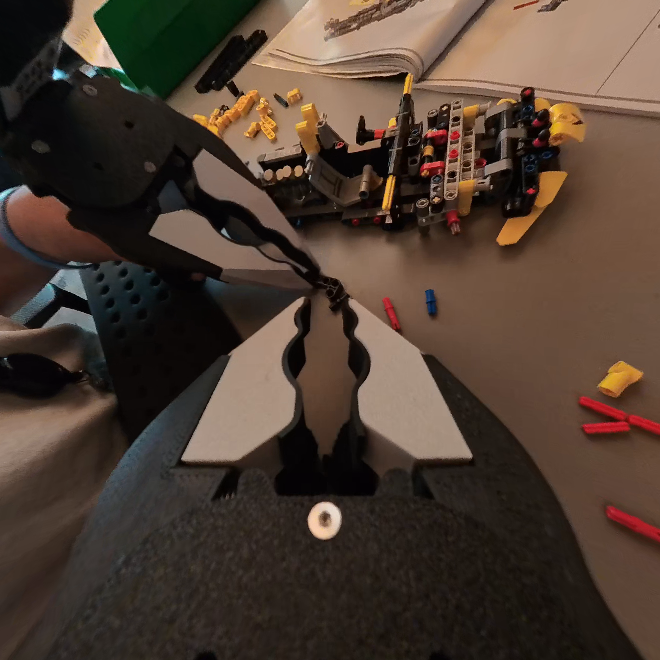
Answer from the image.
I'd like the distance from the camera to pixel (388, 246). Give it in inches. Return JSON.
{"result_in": 7.8}
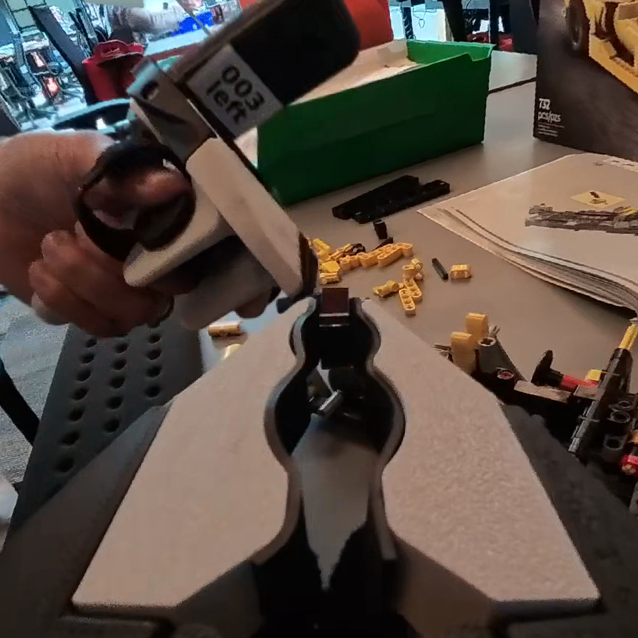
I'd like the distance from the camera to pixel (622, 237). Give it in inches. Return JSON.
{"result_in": 14.6}
